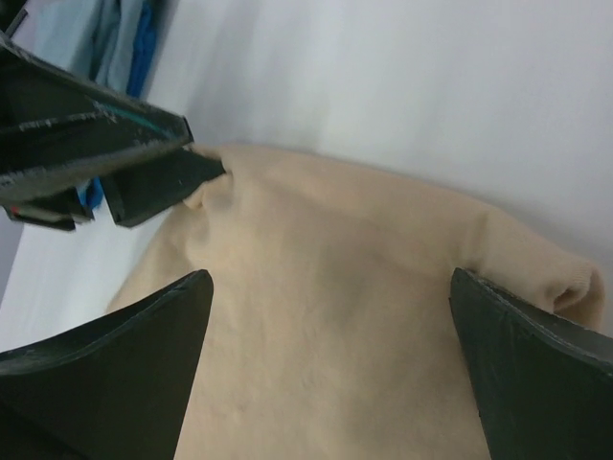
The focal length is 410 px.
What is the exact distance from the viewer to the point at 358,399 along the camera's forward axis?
15.8 cm

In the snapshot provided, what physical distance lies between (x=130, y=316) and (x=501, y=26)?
0.171 meters

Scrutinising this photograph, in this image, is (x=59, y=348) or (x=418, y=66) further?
(x=418, y=66)

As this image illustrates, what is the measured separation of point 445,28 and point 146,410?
0.609 feet

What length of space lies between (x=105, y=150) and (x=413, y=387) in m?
0.167

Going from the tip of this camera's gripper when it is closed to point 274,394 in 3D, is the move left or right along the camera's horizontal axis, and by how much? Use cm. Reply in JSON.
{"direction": "left", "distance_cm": 2.4}

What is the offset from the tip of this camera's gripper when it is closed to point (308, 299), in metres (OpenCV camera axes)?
(-0.008, 0.013, 0.034)

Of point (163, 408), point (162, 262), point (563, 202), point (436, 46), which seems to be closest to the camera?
point (163, 408)

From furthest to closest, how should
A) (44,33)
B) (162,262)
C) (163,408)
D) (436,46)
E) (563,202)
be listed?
(44,33) → (162,262) → (436,46) → (563,202) → (163,408)

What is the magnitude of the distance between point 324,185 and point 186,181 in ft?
0.366

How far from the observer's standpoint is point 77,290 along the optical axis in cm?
43.0

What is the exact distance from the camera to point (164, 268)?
26.5cm

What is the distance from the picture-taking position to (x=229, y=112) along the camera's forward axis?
29.2 cm

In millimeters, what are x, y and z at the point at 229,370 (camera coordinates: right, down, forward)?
(-39, 72, 213)

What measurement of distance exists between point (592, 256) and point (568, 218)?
0.57 inches

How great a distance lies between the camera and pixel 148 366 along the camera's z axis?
4.02 inches

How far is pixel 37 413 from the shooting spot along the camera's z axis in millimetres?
66

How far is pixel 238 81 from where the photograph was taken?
29.2 cm

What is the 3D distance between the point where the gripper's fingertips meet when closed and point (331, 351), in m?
0.039

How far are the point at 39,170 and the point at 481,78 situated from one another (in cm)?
19.3

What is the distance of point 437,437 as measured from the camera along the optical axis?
139mm

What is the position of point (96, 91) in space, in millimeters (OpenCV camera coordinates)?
(-96, -63, 195)

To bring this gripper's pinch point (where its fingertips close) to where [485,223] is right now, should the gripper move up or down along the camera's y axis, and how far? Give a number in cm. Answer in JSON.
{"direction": "up", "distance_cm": 2.0}

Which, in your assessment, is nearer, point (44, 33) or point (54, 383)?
point (54, 383)

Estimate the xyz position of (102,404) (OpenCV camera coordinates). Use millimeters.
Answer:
(-40, 34, 83)

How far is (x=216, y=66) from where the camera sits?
1.036ft

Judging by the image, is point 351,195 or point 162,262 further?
point 162,262
